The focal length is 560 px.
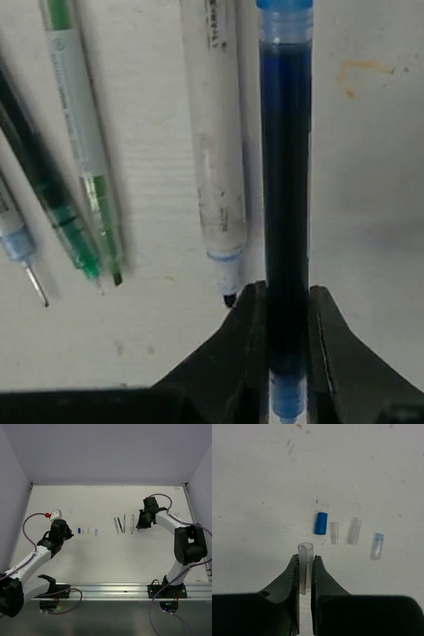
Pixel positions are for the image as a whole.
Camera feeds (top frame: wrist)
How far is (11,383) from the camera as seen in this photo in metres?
0.274

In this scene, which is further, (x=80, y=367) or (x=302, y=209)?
(x=80, y=367)

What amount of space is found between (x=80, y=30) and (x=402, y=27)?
0.099 metres

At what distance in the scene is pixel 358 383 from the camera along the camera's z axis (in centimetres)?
7.9

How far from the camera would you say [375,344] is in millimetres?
188

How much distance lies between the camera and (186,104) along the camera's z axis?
0.178m

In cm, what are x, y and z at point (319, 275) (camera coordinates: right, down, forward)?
(3.6, 2.1, 18.5)

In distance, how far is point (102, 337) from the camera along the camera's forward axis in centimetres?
23.8

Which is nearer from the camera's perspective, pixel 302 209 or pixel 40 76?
pixel 302 209

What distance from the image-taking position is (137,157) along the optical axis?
7.61 inches

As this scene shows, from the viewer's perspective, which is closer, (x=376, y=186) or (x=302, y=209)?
(x=302, y=209)

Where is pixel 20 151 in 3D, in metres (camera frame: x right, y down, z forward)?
(-0.065, -0.021, 0.201)

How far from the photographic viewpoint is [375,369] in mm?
86

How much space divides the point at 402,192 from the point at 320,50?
0.049 meters

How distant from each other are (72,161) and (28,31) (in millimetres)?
45

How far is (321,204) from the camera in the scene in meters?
0.174

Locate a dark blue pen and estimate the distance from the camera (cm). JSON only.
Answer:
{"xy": [285, 138], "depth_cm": 10.9}

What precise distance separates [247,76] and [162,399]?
0.459 feet
